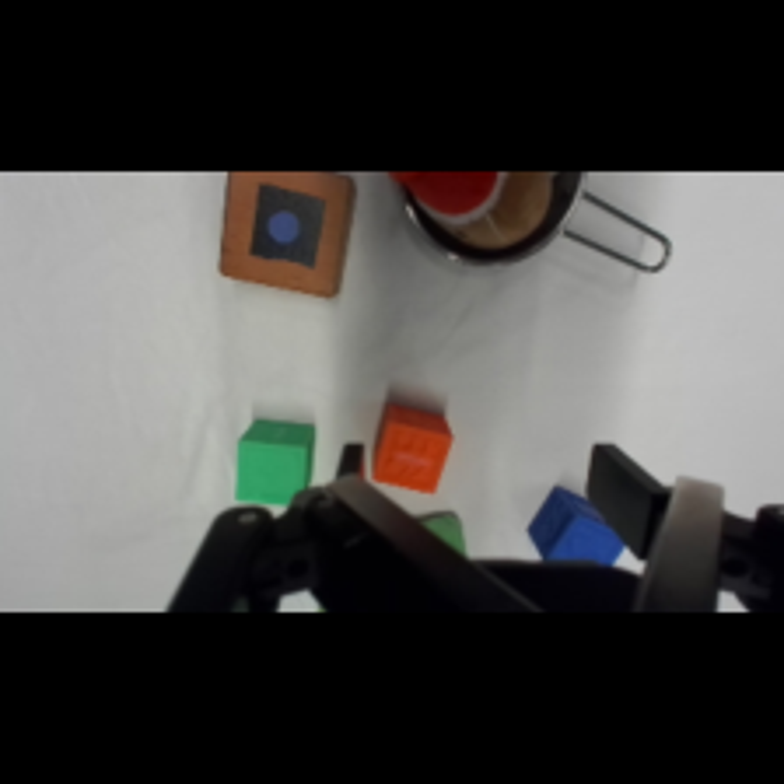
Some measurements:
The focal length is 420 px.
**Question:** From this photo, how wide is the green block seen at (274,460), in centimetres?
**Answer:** 5.7 centimetres.

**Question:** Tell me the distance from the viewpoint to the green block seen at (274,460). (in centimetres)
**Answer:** 34.7 centimetres.

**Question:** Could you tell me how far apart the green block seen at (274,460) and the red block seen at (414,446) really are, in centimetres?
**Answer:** 11.5 centimetres.

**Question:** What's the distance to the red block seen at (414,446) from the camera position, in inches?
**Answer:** 13.5 inches.

